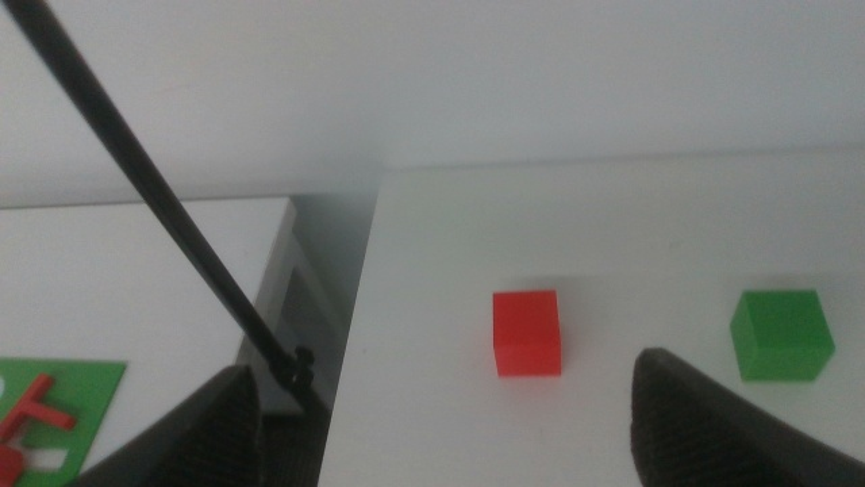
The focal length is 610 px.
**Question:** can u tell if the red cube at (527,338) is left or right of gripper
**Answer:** I'm going with right.

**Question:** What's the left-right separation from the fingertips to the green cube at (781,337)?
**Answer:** It comes to 23 centimeters right.

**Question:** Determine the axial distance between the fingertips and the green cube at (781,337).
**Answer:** 26 centimeters along the approach axis.

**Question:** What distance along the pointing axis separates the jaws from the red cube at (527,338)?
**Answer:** The red cube at (527,338) is 29 centimeters ahead.

